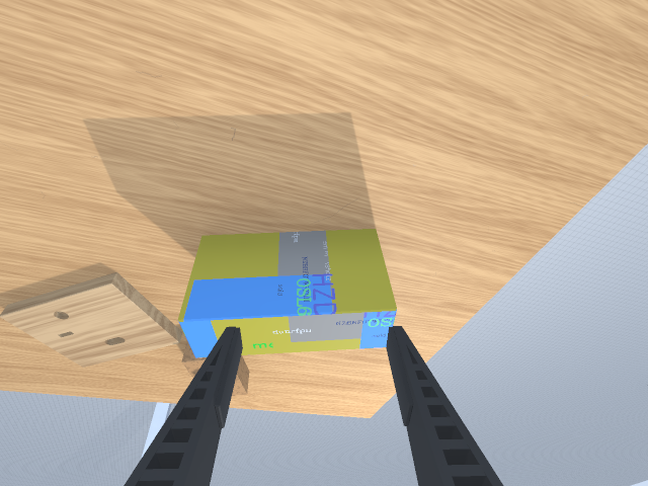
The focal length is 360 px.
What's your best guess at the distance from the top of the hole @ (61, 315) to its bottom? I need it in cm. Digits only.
0.4

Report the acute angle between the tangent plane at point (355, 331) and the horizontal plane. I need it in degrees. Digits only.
0

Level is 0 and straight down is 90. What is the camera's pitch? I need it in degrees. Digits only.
47

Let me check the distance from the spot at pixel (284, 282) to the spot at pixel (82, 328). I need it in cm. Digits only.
18.8

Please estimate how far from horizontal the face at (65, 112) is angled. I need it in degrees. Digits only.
0

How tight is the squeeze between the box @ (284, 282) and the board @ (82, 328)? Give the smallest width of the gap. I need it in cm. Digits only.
6.3

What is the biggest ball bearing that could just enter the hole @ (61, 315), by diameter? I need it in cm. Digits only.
1.0

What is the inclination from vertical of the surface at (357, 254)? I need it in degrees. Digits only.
0

